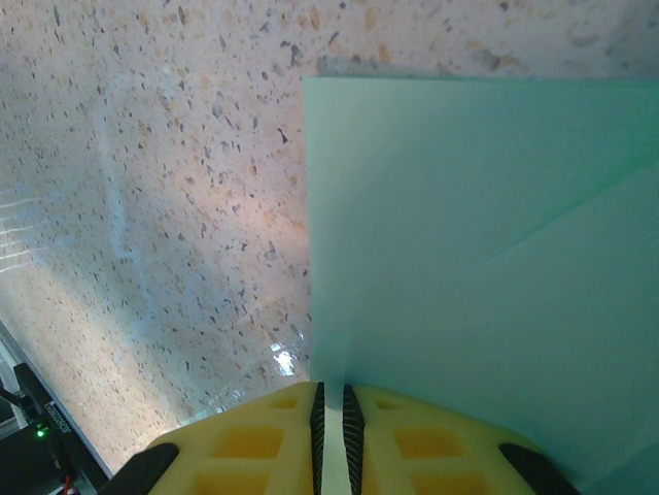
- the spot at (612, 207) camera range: 51 millimetres
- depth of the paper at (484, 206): 60 millimetres
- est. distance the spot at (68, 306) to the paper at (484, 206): 252 millimetres
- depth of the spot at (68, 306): 235 millimetres
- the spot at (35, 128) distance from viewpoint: 177 millimetres
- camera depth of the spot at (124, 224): 146 millimetres
